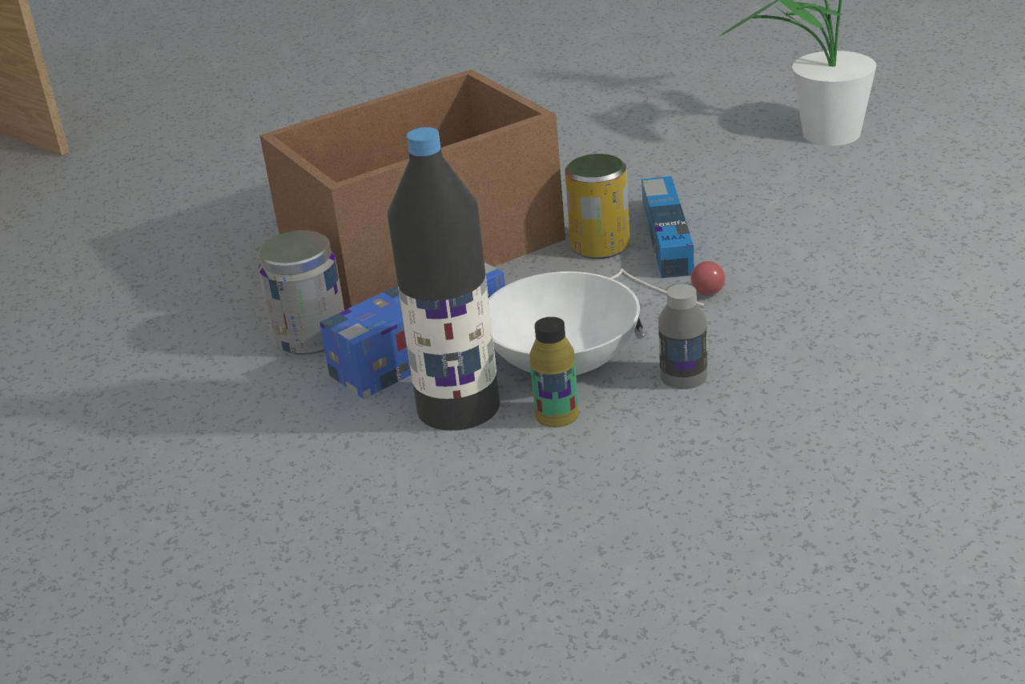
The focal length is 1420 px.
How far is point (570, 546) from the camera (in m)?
1.286
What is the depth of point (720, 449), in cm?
138.8
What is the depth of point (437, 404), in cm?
144.1
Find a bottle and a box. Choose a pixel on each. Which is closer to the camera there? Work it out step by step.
Bottle: at (682, 339), depth ~ 144.9 cm
Box: at (667, 227), depth ~ 169.7 cm
Comparison: 144.9 < 169.7
Closer: bottle
